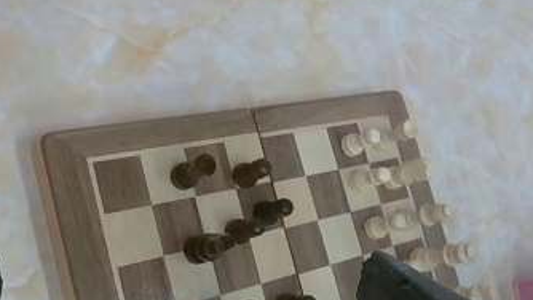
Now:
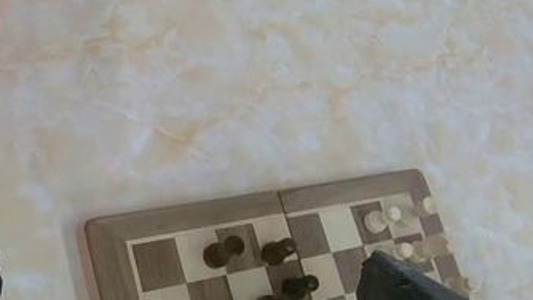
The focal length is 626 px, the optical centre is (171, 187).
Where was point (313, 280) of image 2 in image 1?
[287, 204]
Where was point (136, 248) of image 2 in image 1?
[98, 166]
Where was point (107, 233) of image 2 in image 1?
[66, 150]
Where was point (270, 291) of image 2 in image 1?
[241, 214]
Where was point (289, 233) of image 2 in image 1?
[262, 154]
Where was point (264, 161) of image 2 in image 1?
[237, 77]
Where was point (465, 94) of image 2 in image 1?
[447, 15]
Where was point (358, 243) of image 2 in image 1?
[333, 167]
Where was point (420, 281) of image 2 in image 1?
on the gripper
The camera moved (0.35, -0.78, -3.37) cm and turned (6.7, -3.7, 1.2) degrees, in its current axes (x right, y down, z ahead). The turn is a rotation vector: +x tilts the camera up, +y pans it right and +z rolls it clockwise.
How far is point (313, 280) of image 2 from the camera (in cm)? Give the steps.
In image 1: (287, 204)
Lens distortion: small
Without the rotation = (287, 204) rotated by (-6.7, 3.7, -1.2) degrees = (332, 276)
Disparity in x = 332 - 313 = 19 px
Pixels from centre = 332 - 171 = 161 px
Depth = (focal length * move right - pixels from centre * move ahead) / disparity = (626 * 0.35 - 161 * (-3.37)) / 19 = (219.1 - (-542.57)) / 19 = 761.67 / 19 = 40.1 cm
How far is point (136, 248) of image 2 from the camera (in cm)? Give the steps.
In image 1: (98, 166)
Lens distortion: small
Without the rotation = (98, 166) rotated by (-6.7, 3.7, -1.2) degrees = (139, 240)
Disparity in y = 240 - 248 = -8 px, too small to triangulate
Depth: about 39.5 cm
